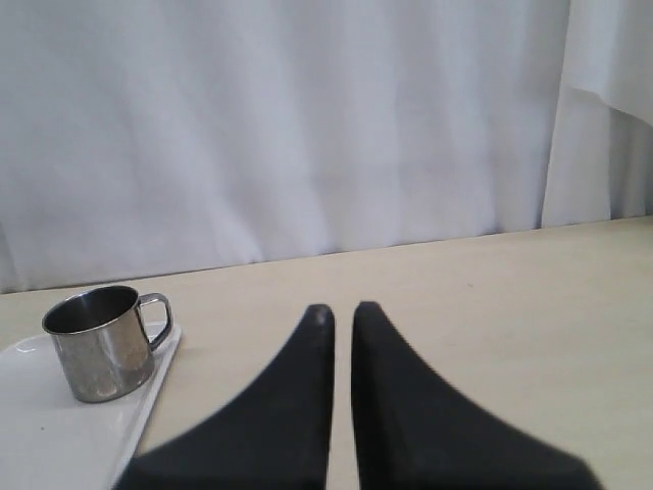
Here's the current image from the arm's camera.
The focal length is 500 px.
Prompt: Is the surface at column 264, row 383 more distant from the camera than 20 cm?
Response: No

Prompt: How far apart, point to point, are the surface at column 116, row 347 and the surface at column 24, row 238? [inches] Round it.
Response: 13

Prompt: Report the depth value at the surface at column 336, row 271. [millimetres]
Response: 668

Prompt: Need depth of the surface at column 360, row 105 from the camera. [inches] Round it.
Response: 25

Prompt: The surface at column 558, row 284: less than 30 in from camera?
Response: Yes

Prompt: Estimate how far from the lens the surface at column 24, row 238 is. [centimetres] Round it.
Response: 68

